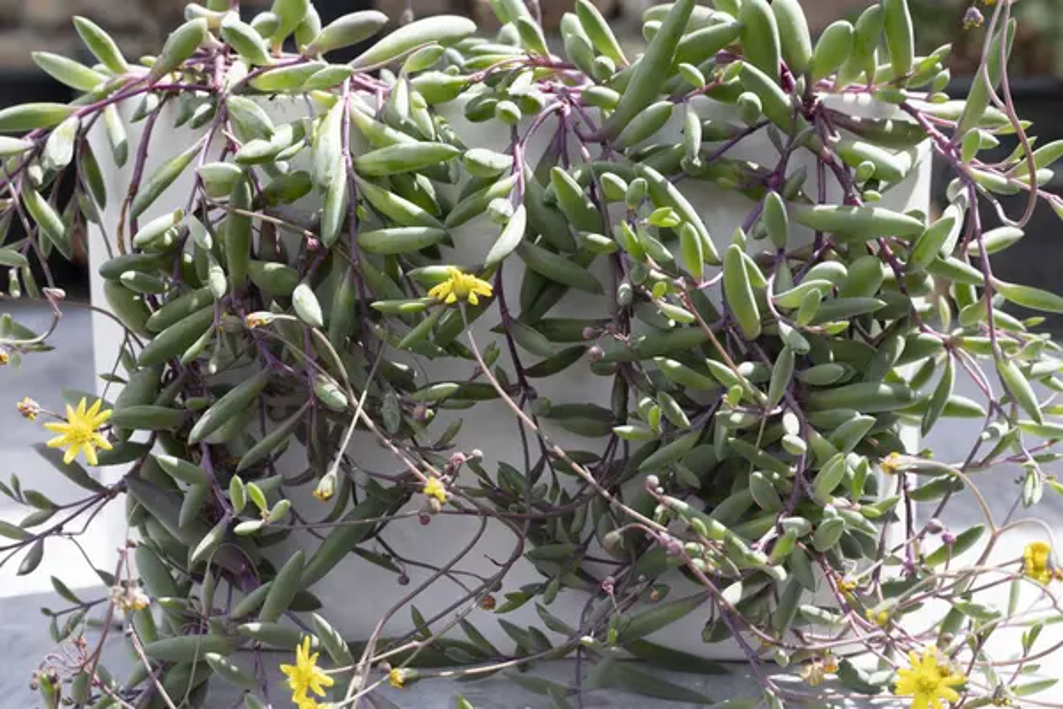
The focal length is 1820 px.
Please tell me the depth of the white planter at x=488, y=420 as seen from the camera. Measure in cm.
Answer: I'd estimate 41.7 centimetres.
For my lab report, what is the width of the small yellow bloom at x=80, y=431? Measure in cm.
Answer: About 1.5 centimetres.
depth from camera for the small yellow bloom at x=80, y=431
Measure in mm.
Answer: 370 millimetres from the camera.
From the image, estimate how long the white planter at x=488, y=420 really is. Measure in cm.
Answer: 19.6 centimetres.
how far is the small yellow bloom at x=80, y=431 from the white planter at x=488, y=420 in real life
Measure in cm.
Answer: About 9.4 centimetres.
